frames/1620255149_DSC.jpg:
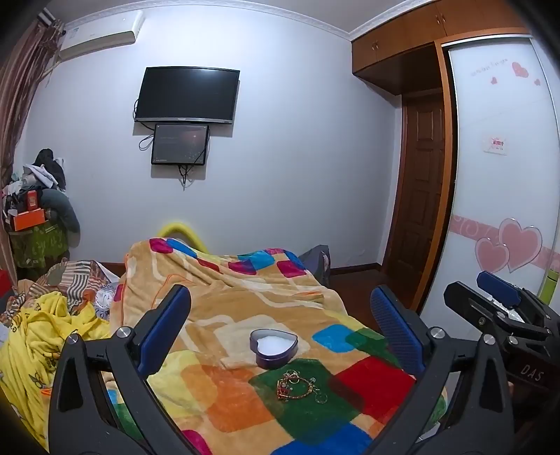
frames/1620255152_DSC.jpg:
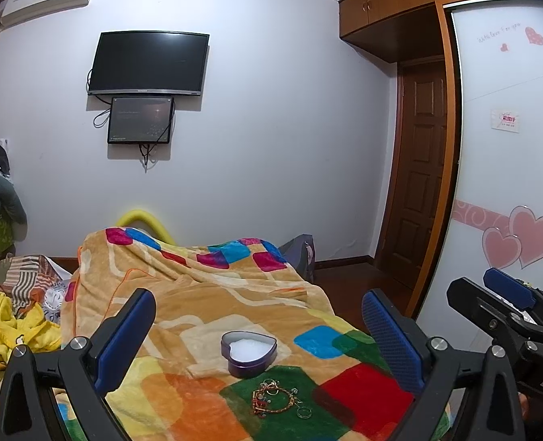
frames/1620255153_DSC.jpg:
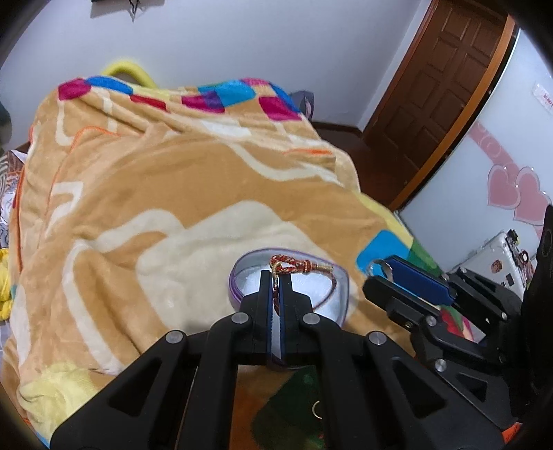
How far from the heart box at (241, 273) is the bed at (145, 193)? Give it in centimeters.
13.0
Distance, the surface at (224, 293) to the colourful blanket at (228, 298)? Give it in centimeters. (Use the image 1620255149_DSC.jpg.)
2.2
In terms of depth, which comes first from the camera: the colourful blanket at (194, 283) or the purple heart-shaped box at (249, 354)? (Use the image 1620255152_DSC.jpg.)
purple heart-shaped box
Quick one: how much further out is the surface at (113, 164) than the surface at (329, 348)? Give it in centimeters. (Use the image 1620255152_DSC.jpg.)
84.0
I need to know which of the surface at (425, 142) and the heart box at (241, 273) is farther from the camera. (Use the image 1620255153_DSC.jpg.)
surface at (425, 142)
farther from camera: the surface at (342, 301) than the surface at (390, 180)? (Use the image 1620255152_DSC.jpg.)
no
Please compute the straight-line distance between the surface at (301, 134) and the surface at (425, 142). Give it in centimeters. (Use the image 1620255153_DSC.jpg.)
147.0
